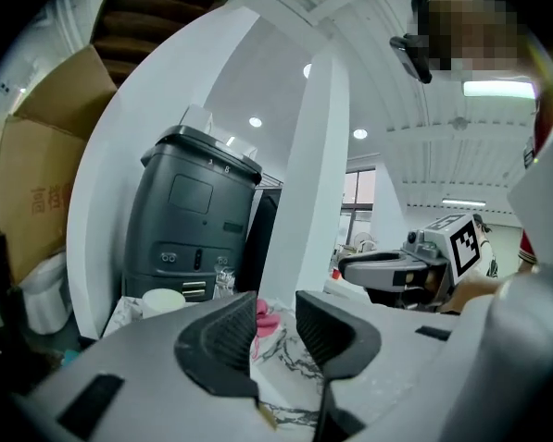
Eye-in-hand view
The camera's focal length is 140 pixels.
The distance from the camera to the point at 200,123 is 1.28 m.
Along the camera's viewing axis, the point at 167,289 is 0.23 m out.
The actual distance between the point at 357,225 and the point at 253,128 is close to 5.46 m.
The depth of the point at 366,159 exceeds that of the point at 253,128 by 1.51 m.
The distance between the camera and the point at 259,222 comes out to 0.98 m.
From the lens, the point at 357,225 is about 5.67 m away.
Relative to the camera, the point at 191,229 sits at a depth of 0.49 m.
